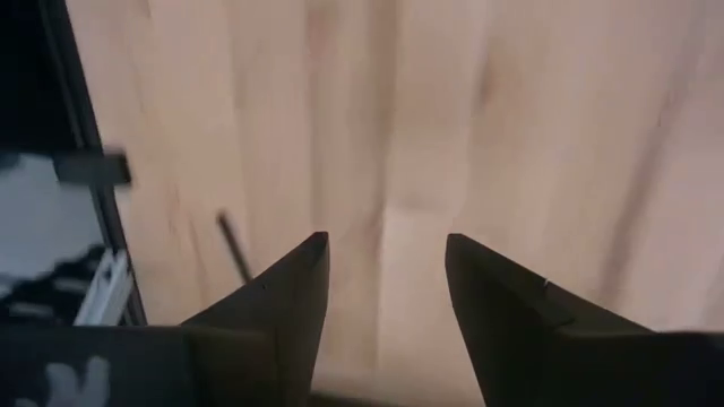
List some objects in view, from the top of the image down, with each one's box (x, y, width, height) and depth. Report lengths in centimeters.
1. thin black stick: [217, 211, 36, 73]; 25.6 cm
2. white plastic part: [74, 250, 58, 76]; 27.8 cm

